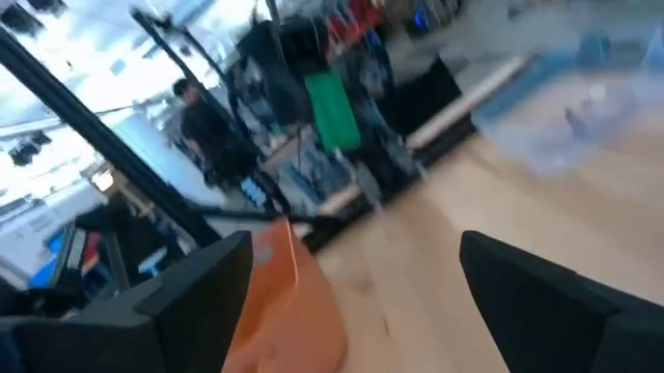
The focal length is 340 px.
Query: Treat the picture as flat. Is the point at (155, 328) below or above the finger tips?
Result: below
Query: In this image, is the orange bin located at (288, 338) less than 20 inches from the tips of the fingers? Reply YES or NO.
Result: YES
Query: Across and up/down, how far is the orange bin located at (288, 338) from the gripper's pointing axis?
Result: left 2.2 inches, down 8.9 inches
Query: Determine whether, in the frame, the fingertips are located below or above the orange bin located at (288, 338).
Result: above
